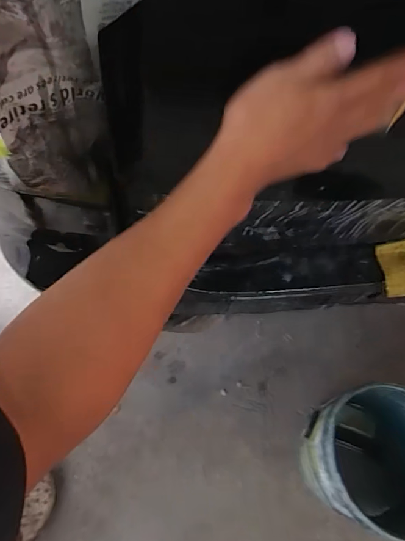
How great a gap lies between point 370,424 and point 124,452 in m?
0.666

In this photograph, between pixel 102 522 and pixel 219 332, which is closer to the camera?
pixel 102 522

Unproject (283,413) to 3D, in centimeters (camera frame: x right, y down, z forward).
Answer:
(23.9, 41.9, 123.9)

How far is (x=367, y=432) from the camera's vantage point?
3.614 feet

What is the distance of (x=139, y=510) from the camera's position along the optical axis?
1.069 meters

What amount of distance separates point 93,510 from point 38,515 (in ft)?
0.435

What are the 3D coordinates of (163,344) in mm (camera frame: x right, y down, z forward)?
(-122, 222, 1252)

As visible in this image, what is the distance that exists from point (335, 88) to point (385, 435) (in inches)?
40.87

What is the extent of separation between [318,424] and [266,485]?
38.1 cm

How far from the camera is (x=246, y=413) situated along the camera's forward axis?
3.955 ft

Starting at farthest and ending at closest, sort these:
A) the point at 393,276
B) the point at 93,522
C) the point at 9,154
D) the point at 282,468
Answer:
the point at 282,468 > the point at 93,522 > the point at 393,276 > the point at 9,154

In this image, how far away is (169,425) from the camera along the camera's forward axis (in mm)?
1178

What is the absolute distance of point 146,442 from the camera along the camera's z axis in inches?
45.61

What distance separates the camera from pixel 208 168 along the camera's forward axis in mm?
270

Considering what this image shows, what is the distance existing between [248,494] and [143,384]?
1.554 feet

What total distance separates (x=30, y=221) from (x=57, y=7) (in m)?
0.350

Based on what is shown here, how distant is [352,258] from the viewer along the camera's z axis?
0.686 meters

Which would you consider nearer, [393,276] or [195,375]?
[393,276]

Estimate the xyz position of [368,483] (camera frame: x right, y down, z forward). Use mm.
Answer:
(401, 511, 1030)

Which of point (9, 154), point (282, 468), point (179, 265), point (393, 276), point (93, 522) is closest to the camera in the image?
point (179, 265)

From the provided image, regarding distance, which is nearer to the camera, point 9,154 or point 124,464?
point 9,154

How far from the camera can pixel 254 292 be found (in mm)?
647

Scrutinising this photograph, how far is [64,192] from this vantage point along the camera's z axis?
42.6 cm
